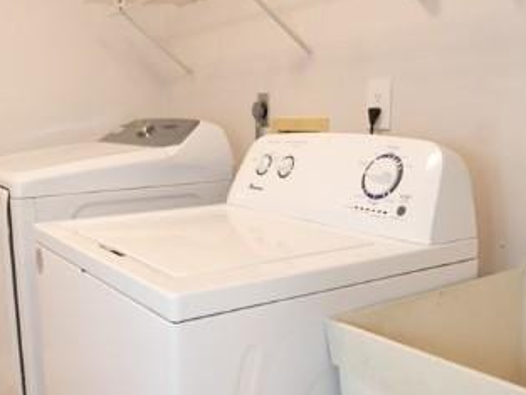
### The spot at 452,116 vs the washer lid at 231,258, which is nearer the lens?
washer lid at 231,258

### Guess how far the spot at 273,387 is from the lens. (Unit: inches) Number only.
48.6

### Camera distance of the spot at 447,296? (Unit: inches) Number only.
55.5

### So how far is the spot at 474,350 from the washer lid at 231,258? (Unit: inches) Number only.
20.9

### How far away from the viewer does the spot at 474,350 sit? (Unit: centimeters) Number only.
144.7

